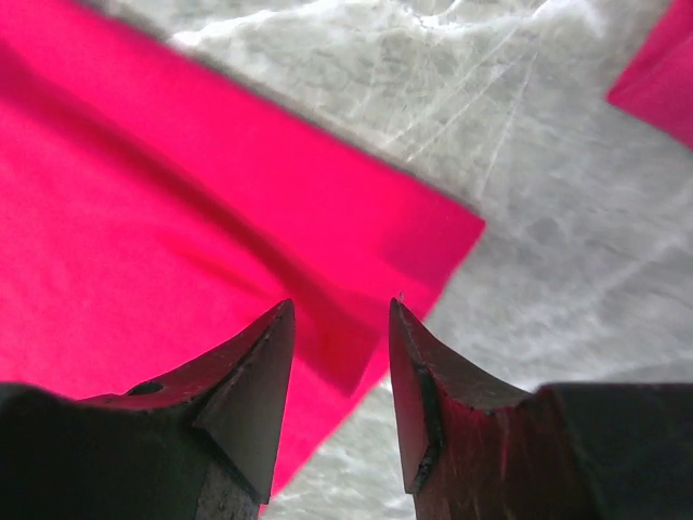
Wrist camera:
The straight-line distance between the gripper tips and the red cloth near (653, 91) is 121 mm.
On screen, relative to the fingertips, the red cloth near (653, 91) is higher.
